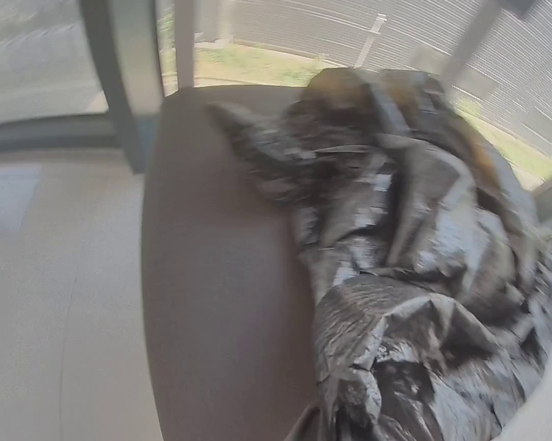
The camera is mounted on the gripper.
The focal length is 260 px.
Of the spot at pixel (139, 175) and the spot at pixel (138, 379), which has the smaller depth?

The nearer one is the spot at pixel (138, 379).

Estimate depth: the spot at pixel (491, 98). (in centimeters)

Around 55.2 centimetres.

Taking depth into account, what's the distance between the spot at pixel (130, 257) and the spot at pixel (136, 64) in centimeters?

It's about 41.9 centimetres.

What distance separates the spot at pixel (136, 64) from the camera in centimeters?

47.1 centimetres from the camera.

